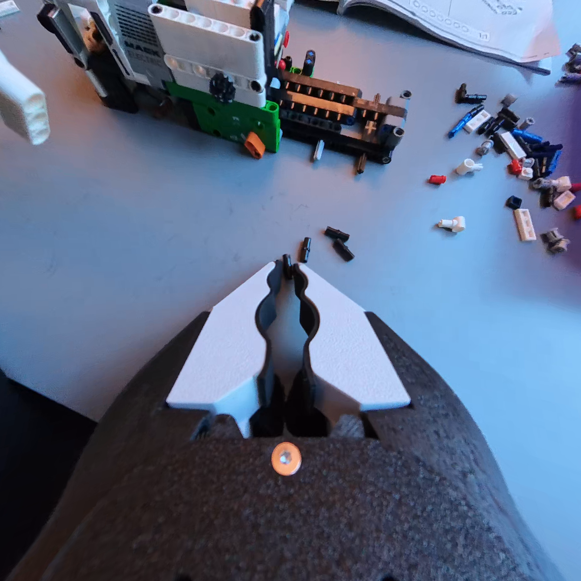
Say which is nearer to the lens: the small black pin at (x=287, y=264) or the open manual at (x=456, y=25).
The small black pin, I think.
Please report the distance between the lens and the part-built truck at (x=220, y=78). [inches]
About 4.9 inches from the camera.
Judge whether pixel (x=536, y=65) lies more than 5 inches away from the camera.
yes
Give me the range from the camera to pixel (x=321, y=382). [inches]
2.7 inches, roughly.
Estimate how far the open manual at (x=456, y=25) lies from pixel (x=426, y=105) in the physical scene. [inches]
Close to 3.8 inches.
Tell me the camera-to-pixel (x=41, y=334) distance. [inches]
About 5.3 inches.
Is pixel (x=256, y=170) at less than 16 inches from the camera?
yes
